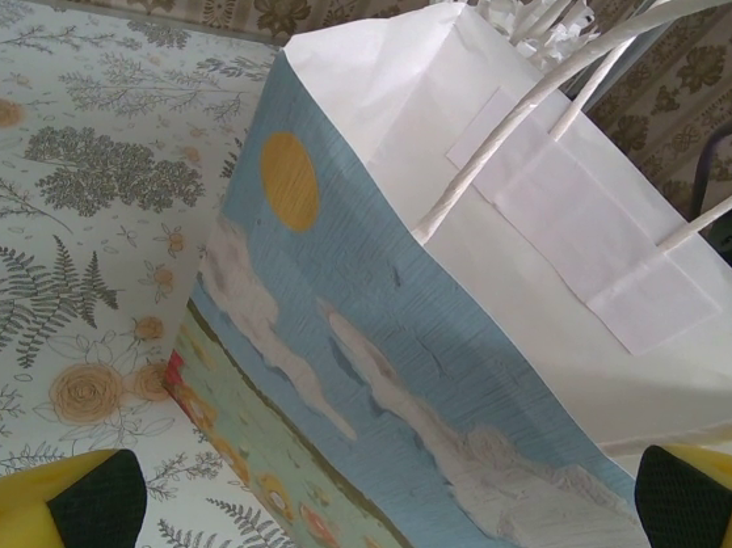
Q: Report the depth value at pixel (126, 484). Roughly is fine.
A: 90 mm
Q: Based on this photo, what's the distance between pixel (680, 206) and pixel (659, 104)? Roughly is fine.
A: 169 mm
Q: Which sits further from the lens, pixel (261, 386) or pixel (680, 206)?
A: Pixel (680, 206)
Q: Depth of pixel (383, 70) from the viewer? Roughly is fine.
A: 200 mm
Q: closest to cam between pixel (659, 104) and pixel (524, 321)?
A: Pixel (524, 321)
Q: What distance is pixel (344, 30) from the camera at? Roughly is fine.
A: 164 mm
